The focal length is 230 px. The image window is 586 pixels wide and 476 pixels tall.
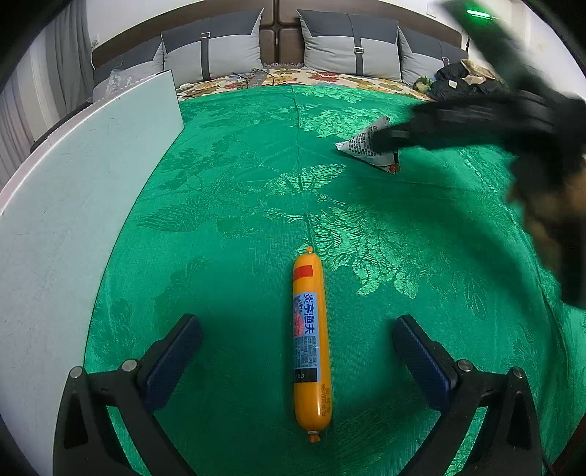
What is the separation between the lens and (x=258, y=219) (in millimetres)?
158

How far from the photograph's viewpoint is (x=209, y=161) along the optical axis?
208 millimetres

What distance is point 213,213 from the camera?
0.163 meters

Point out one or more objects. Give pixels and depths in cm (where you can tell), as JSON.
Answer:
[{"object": "orange sausage stick", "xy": [310, 341], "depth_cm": 9.4}, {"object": "green bedspread", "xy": [238, 205], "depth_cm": 16.7}, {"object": "floral sheet", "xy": [330, 79], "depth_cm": 75.2}, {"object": "white triangular snack packet", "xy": [363, 147], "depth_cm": 19.1}, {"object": "pale flat board", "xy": [73, 190]}]

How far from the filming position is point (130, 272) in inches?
5.15

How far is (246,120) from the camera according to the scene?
0.272m

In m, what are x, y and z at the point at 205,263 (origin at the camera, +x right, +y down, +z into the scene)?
(-0.058, 0.008, 0.136)

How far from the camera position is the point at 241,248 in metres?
0.143

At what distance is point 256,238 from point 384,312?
92mm

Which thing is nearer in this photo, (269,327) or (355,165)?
(269,327)

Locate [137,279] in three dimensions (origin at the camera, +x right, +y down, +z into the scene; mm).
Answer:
(-109, 20, 128)

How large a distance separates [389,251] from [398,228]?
0.081 feet

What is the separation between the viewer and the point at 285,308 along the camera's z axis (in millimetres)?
120

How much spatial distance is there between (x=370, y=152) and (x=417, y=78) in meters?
1.269

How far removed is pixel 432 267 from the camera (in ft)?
0.439

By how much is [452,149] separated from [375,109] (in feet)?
0.492

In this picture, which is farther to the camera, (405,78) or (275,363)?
(405,78)

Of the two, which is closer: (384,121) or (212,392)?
(212,392)
